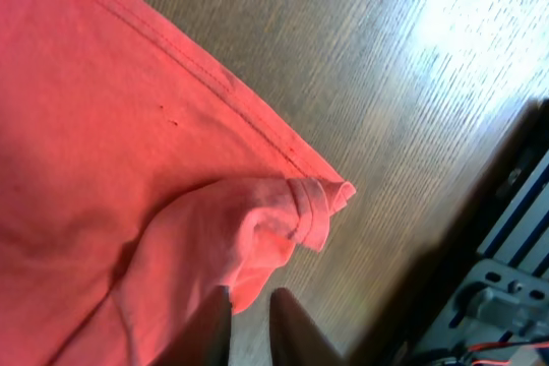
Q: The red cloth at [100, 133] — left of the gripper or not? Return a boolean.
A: true
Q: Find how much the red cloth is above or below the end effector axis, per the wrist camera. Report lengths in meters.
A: up: 0.015 m
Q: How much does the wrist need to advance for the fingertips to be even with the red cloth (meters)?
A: 0.119 m
